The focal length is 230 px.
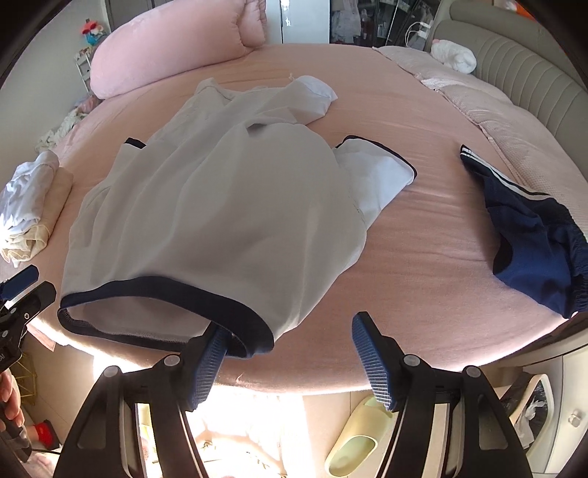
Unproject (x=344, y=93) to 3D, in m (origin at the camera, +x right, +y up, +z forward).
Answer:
(0.102, 0.325, 0.362)

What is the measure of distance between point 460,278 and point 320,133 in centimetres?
24.2

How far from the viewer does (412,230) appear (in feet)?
0.60

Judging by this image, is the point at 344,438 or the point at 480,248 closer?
the point at 480,248

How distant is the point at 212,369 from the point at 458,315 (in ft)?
0.58

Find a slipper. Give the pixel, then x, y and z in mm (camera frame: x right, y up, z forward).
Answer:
(353, 441), at (141, -440, 391)

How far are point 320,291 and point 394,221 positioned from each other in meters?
0.11

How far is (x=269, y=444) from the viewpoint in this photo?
0.42 meters

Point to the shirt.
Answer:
[221, 206]

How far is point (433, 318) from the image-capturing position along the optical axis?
5.68 inches

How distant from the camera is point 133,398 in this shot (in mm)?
53

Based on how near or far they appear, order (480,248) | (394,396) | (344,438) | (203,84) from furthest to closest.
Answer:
(344,438)
(203,84)
(480,248)
(394,396)

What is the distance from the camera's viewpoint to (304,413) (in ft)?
1.52

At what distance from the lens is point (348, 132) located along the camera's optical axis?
0.895ft

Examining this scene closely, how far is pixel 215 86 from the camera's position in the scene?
31.4cm

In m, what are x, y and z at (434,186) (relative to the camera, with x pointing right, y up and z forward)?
(0.163, 0.080, 0.217)

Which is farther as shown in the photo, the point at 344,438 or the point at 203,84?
the point at 344,438

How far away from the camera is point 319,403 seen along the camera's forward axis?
1.559 feet

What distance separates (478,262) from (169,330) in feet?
0.88
